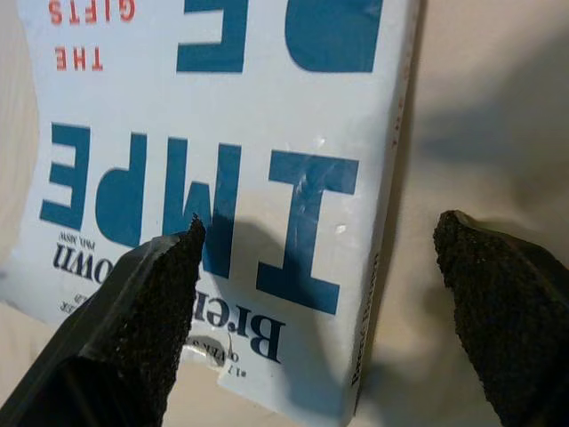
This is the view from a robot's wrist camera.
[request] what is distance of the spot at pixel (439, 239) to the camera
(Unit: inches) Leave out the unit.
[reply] 3.7
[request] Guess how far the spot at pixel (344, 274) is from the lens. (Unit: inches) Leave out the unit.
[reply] 3.9
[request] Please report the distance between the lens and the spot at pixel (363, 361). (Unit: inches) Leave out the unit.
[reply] 4.5
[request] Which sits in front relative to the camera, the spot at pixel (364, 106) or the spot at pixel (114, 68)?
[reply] spot at pixel (364, 106)
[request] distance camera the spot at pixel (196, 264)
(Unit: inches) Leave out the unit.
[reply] 3.7
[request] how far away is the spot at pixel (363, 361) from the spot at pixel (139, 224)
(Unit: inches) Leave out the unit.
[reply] 3.6
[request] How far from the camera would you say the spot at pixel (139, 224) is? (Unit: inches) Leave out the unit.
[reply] 5.2
